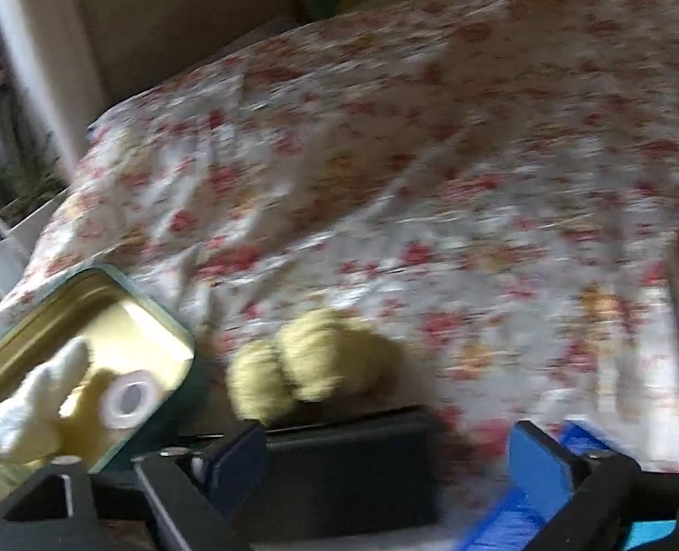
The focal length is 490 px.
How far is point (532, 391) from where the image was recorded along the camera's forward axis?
0.284m

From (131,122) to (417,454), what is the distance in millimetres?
414

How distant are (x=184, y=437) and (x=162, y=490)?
0.823 feet

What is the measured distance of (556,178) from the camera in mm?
407

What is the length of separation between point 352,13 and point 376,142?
0.264 meters

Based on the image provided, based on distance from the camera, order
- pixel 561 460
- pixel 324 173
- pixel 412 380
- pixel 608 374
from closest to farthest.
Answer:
pixel 561 460
pixel 608 374
pixel 412 380
pixel 324 173

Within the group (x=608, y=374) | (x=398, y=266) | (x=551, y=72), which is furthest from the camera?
(x=551, y=72)

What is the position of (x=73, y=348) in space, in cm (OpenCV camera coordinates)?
(-20.0, 5.1, 33.5)

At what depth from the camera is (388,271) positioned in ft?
1.227

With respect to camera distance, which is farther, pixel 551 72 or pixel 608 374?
pixel 551 72

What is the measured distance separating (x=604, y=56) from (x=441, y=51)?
0.227m

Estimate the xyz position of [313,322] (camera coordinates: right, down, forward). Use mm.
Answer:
(-15, 27, 294)

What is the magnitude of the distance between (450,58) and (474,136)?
0.098 m

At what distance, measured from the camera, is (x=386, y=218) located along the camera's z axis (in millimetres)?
408

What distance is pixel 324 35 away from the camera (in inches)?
22.00

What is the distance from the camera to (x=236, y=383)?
11.84 inches

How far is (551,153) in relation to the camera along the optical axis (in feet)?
1.432

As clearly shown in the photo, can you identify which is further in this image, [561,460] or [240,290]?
[240,290]

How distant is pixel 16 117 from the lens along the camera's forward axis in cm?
81.4

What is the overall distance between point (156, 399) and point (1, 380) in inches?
8.11

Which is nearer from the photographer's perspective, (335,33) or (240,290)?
(240,290)

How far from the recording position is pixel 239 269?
1.355 feet

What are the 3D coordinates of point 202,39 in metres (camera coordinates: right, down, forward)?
(-0.196, -0.327, 0.626)
